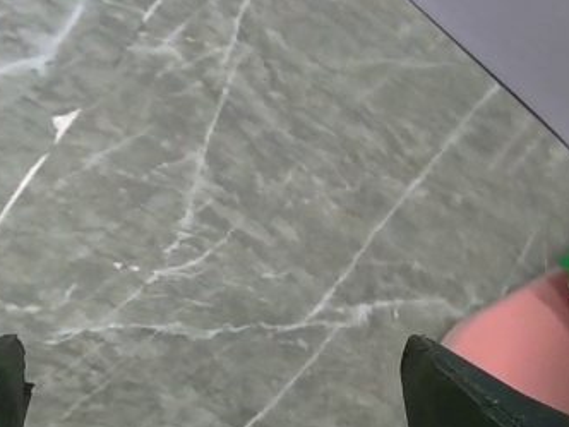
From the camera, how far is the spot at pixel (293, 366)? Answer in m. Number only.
0.430
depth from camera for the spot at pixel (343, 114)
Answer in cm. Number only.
51.7
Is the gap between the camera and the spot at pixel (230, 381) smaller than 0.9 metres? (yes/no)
Yes
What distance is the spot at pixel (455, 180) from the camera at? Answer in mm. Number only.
560
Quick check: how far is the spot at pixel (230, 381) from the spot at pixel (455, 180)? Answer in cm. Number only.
26.4
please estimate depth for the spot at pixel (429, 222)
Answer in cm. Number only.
53.1
